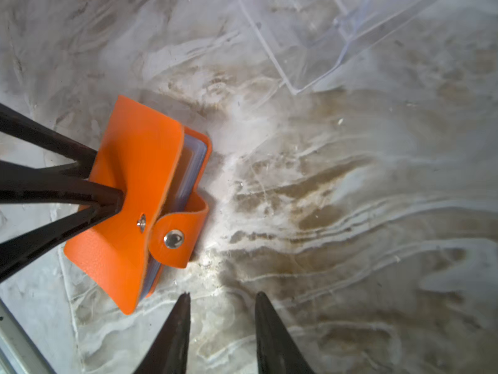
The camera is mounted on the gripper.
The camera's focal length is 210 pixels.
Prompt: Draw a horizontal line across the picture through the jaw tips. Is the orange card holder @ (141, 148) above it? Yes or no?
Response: Yes.

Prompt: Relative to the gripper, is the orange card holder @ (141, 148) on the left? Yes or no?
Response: Yes.

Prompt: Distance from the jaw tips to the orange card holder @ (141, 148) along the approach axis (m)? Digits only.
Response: 0.051

